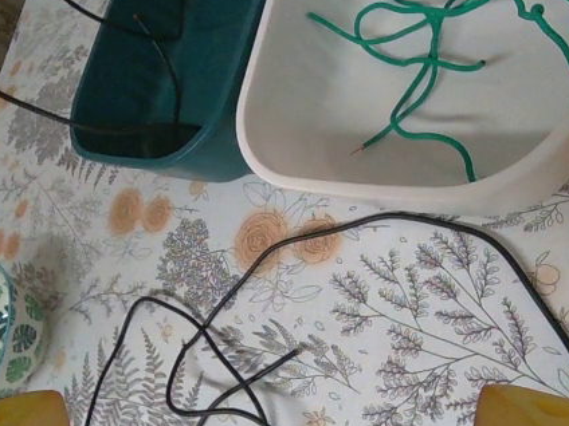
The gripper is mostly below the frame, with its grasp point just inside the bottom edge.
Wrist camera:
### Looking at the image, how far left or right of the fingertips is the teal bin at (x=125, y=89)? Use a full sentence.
The left/right displacement of the teal bin at (x=125, y=89) relative to the tool tip is 107mm to the left.

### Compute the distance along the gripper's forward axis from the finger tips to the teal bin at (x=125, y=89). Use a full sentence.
Looking down the gripper's axis, the fingertips are behind the teal bin at (x=125, y=89) by 341mm.

